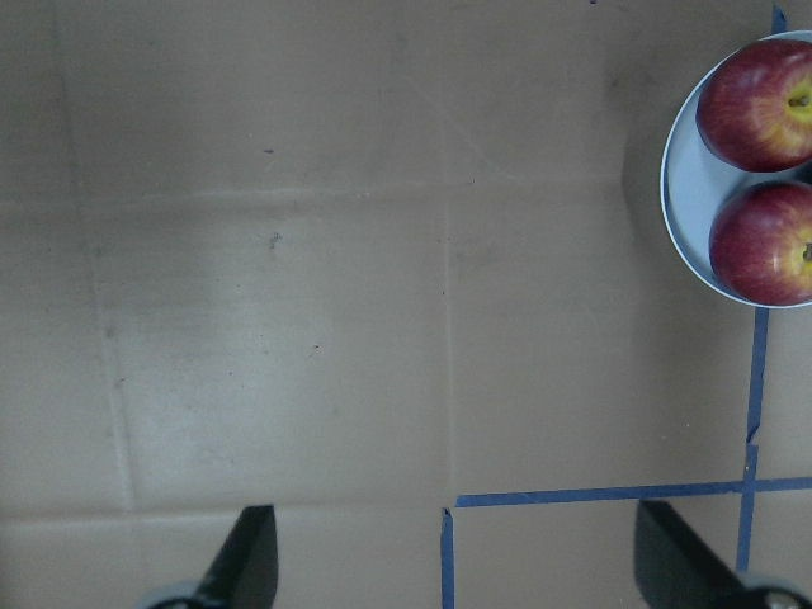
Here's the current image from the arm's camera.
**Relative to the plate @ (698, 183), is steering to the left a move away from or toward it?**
away from

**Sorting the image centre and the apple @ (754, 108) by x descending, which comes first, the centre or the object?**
the object

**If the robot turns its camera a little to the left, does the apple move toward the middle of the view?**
no

